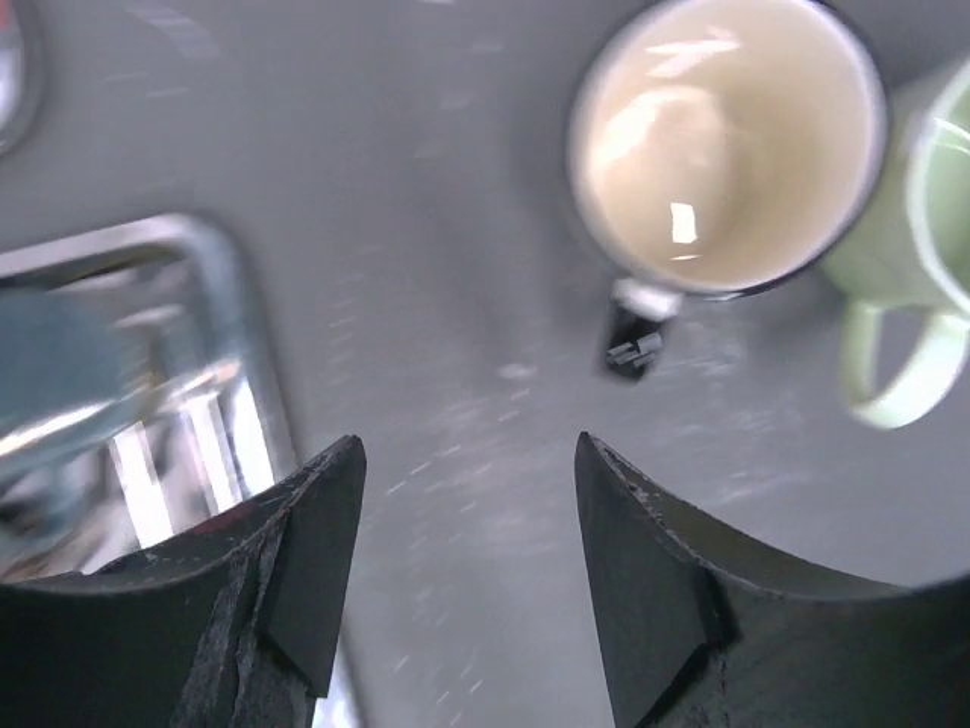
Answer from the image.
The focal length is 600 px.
1. If the pale green cup were pushed directly toward the centre of the photo, which way would it move in the image, right or left?
left
2. In the camera view, is neither 'the gripper is right of the pale green cup' nor 'the pale green cup is left of the gripper' false?
no
